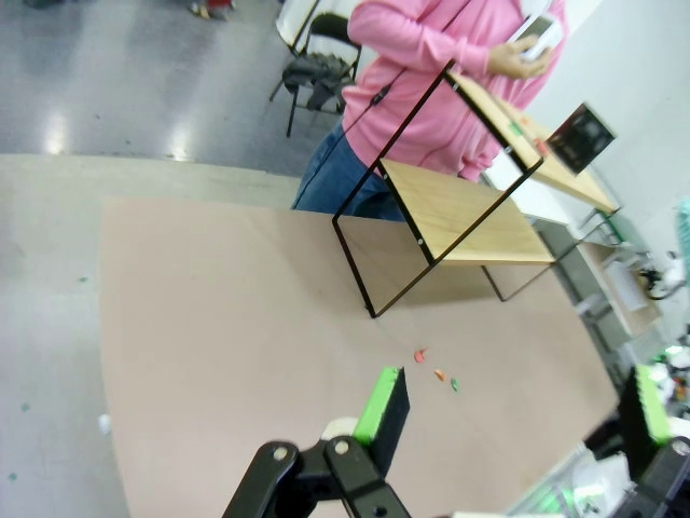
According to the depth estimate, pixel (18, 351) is 907 mm from the camera.
